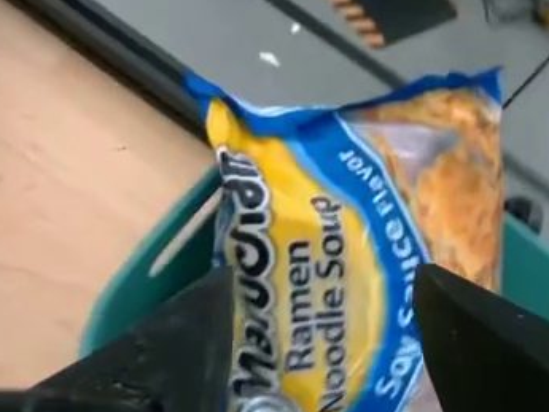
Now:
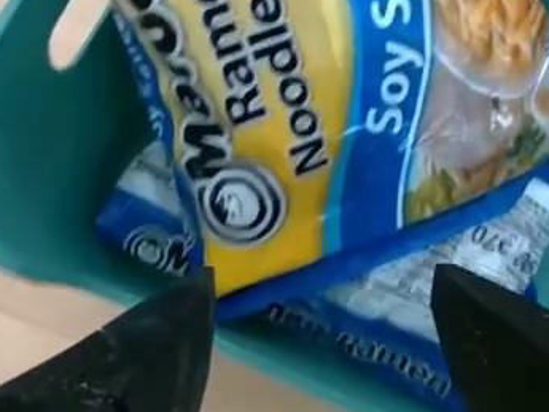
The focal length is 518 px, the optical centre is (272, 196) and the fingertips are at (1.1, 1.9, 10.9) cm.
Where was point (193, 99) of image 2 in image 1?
[260, 339]
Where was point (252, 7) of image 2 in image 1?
[325, 295]
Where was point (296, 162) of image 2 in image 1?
[322, 405]
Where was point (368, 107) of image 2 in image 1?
[380, 375]
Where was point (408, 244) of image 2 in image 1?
out of view
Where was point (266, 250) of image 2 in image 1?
out of view
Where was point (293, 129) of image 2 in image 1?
[327, 382]
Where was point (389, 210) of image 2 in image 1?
out of view
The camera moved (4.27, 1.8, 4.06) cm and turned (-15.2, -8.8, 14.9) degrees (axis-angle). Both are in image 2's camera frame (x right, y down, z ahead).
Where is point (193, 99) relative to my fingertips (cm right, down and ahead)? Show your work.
In image 1: (260, 339)
Lens distortion: small
Without the rotation = (260, 339) rotated by (15.2, 8.8, -14.9) degrees = (357, 188)
Shift in x = 357 − 193 = 164 px
Pixels from centre = 357 − 272 = 85 px
Depth = (focal length × move right − pixels from centre × move ahead) / shift = (518 × 4.27 − 85 × 4.06) / 164 = (2211.86 − 345.1) / 164 = 1866.76 / 164 = 11.4 cm
Right of the camera = (x − centre x) × depth / focal length = (193 − 272) × 11.4 / 518 = -1.7 cm
Down from the camera = (y − centre y) × depth / focal length = (99 − 196) × 11.4 / 518 = -2.1 cm
Offset = (right, down, depth) − fingertips = (-1.7, -2.1, 11.4) − (1.1, 1.9, 10.9) = (-2.8, -4.0, 0.5) cm
If I closed now, would that point be between the fingertips? no
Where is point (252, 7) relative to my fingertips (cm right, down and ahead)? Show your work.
In image 1: (325, 295)
Lens distortion: small
Without the rotation = (325, 295) rotated by (15.2, 8.8, -14.9) degrees = (412, 131)
Shift in x = 412 − 252 = 160 px
Pixels from centre = 412 − 272 = 140 px
Depth = (focal length × move right − pixels from centre × move ahead) / shift = (518 × 4.27 − 140 × 4.06) / 160 = (2211.86 − 568.4) / 160 = 1643.46 / 160 = 10.3 cm
Right of the camera = (x − centre x) × depth / focal length = (252 − 272) × 10.3 / 518 = -0.4 cm
Down from the camera = (y − centre y) × depth / focal length = (7 − 196) × 10.3 / 518 = -3.8 cm
Offset = (right, down, depth) − fingertips = (-0.4, -3.8, 10.3) − (1.1, 1.9, 10.9) = (-1.5, -5.7, -0.6) cm
If I closed now, would that point be between the fingertips? no
